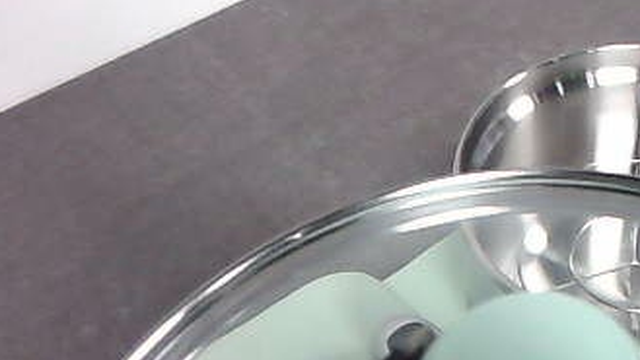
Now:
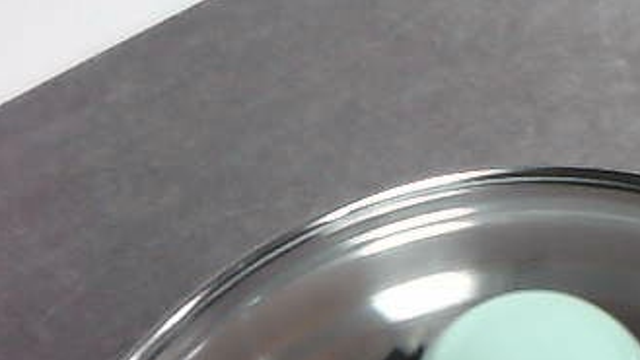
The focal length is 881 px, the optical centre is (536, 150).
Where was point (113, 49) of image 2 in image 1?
out of view
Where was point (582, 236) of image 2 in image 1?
out of view
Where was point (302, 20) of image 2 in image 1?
out of view
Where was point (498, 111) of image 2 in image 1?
out of view
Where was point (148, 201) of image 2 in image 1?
[421, 32]
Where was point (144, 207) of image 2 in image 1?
[419, 35]
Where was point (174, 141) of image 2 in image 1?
out of view
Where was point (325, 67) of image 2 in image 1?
out of view
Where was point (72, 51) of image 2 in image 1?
out of view
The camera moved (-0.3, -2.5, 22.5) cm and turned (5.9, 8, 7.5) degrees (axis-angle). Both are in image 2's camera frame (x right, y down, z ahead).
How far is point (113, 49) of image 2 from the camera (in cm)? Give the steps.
In image 1: out of view, so can't triangulate
Depth by eye ≈ 49.1 cm
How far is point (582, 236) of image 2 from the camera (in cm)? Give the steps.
In image 1: out of view, so can't triangulate
Depth by eye ≈ 18.5 cm
